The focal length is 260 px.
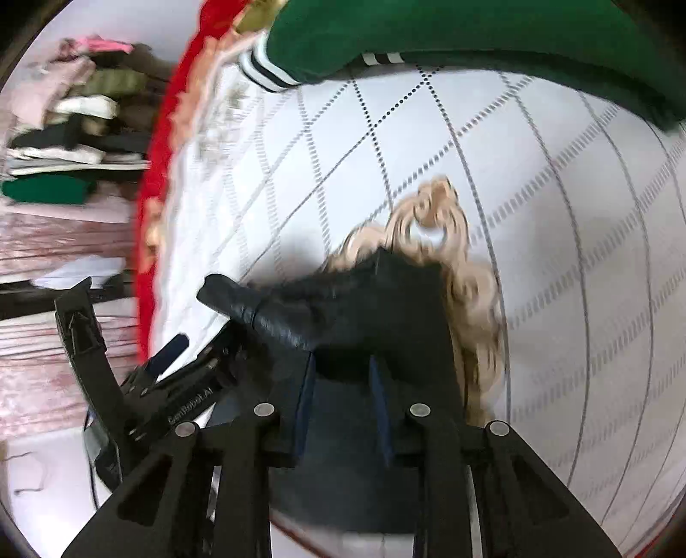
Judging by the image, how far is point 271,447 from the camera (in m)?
0.062

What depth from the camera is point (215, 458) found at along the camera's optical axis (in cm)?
6.1

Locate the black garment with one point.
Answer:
(377,309)

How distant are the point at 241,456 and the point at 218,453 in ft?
0.044

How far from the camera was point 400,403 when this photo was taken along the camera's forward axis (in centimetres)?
8.1

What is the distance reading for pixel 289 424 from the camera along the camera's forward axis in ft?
0.232

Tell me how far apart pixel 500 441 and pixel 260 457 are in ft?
0.219

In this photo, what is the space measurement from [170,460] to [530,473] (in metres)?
0.102

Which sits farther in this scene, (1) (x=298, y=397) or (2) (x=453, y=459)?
(1) (x=298, y=397)

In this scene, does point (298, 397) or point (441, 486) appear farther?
point (298, 397)

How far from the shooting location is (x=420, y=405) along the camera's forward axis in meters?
0.076

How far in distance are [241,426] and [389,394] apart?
0.049 m

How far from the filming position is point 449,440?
0.059 m

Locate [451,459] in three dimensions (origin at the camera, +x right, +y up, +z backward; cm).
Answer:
(2.7, -4.2, -5.2)

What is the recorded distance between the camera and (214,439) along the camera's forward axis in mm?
64

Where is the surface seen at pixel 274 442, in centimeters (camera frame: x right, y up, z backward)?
(-1.9, -4.2, -6.3)

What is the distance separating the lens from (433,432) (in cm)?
6.3
